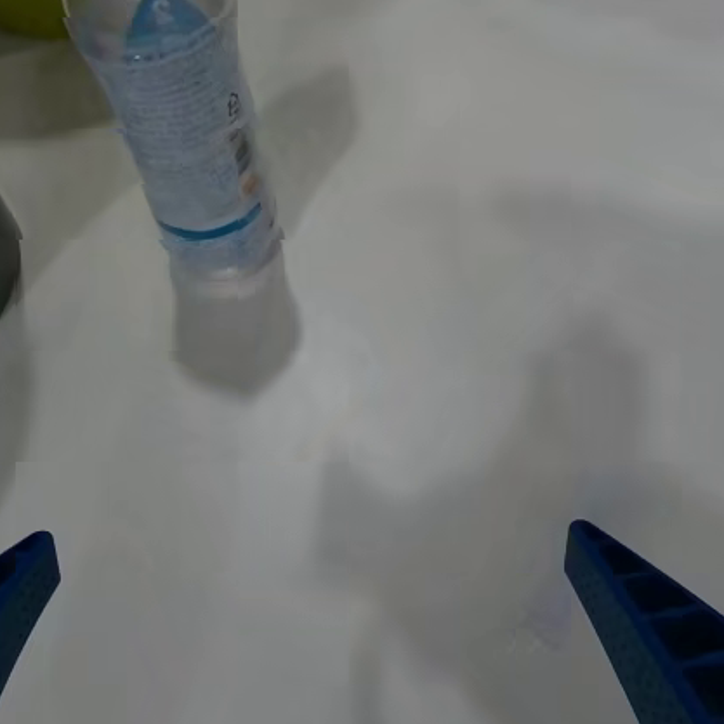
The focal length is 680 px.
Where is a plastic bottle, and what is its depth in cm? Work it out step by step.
Pixel: (157, 9)
Edges: (82, 53), (235, 24)
Size in the image = sqrt((235 - 82)**2 + (53 - 24)**2) = 156 px
Real size ~ 6.0 cm
Depth = focal length * real size / size in the image = 680 * 6.0 / 156 = 26.2 cm
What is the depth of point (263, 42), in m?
0.466
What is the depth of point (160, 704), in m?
0.281
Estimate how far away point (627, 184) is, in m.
0.383
